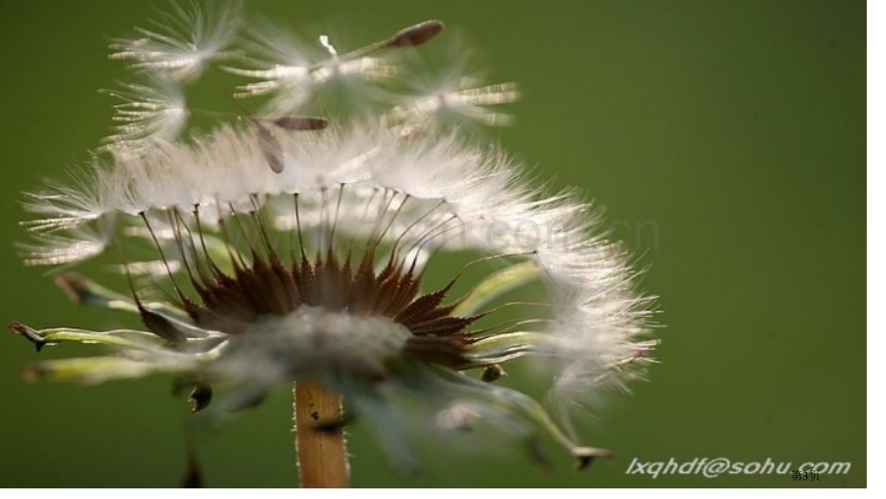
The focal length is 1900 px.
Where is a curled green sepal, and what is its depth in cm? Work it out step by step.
Position in the image: (501, 407)
Edge pixels: (410, 366), (612, 457)
Apparent span = √((612 - 410)² + (457 - 366)²) = 222 px
Real span ≈ 1.4 cm
Distance = focal length × real span / apparent span = 1900 × 1.4 / 222 = 12.0 cm
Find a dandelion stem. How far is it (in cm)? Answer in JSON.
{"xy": [318, 440], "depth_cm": 13.0}
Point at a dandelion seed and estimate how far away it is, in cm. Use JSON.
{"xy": [147, 114], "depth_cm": 13.8}
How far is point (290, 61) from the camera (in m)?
0.140
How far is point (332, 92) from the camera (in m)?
0.137
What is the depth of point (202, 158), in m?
0.132
